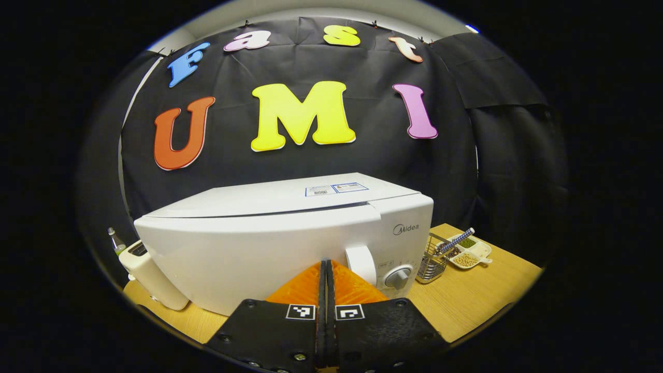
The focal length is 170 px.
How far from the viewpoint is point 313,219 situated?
13.2cm

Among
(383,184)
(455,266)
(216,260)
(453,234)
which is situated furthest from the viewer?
(453,234)

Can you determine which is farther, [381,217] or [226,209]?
[226,209]

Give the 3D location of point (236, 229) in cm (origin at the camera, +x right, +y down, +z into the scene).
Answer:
(-7.9, 3.9, 12.0)

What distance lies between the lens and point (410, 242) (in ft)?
0.486

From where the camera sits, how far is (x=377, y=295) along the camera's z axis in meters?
0.081

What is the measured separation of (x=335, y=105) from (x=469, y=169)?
2.320ft

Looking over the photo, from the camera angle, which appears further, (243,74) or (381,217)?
(243,74)

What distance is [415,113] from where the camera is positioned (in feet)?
1.782

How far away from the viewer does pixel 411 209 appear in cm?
13.9

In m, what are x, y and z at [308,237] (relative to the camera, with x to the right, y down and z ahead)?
(-0.017, 0.044, 0.128)

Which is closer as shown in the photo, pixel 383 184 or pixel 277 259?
pixel 277 259

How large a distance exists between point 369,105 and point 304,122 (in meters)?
0.250

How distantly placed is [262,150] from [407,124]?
0.533 m

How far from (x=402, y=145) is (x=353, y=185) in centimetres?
42.8

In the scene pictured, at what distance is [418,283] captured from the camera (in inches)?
10.22

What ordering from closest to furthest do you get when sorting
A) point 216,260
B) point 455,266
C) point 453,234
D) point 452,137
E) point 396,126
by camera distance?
point 216,260 < point 455,266 < point 453,234 < point 396,126 < point 452,137

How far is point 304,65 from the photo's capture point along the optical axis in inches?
18.34

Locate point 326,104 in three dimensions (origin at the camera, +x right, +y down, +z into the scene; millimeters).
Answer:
(-14, -327, 502)

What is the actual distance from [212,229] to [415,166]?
0.645 meters

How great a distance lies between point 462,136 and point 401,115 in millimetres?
396

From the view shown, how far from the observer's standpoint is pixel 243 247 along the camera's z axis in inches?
4.79

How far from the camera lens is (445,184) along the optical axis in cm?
61.7
